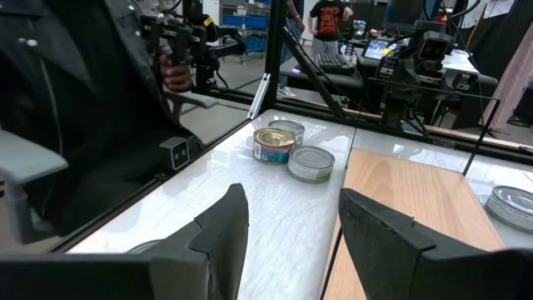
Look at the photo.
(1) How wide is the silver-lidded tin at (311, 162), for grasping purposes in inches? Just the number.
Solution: 3.1
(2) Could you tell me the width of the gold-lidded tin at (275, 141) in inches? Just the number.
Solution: 3.0
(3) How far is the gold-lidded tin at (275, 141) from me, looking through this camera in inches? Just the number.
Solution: 20.8
